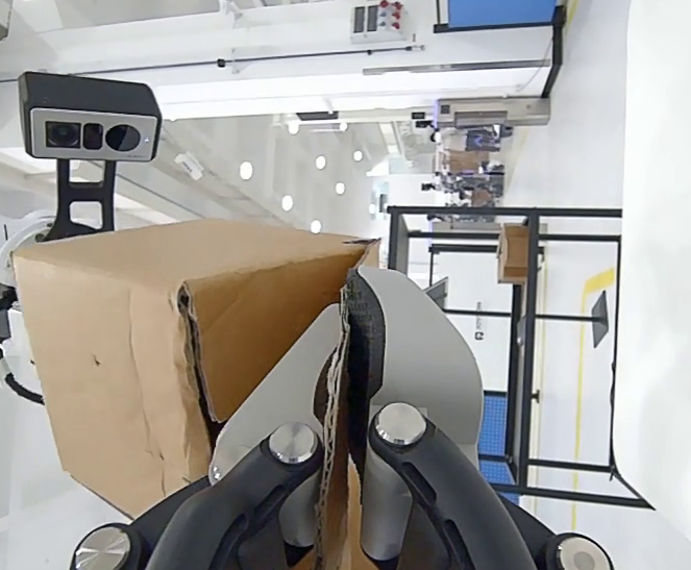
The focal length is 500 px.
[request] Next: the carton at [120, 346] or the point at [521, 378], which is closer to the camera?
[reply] the carton at [120, 346]
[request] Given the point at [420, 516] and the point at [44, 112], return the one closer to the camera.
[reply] the point at [420, 516]
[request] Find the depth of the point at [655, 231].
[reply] around 19.3 inches
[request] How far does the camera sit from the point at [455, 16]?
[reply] around 148.7 inches
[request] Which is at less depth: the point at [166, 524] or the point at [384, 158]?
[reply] the point at [166, 524]
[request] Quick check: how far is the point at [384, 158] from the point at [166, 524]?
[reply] around 233.9 inches
